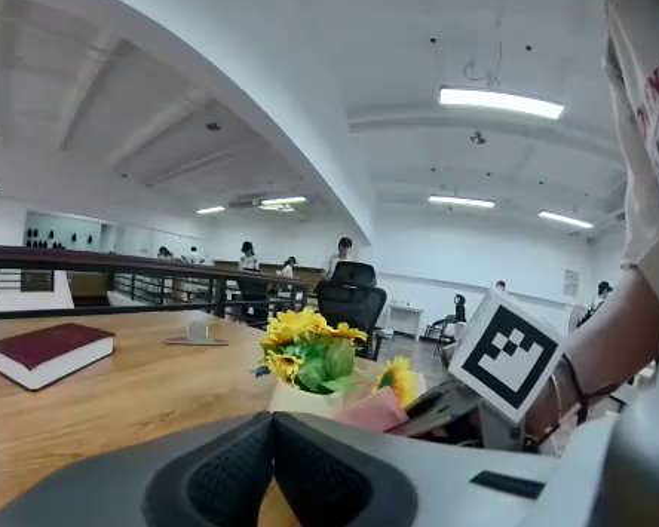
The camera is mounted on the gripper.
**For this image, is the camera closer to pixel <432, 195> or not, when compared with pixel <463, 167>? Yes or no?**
no

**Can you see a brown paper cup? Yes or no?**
no

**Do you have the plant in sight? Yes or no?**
yes

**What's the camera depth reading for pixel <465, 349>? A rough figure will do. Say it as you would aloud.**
fourteen centimetres

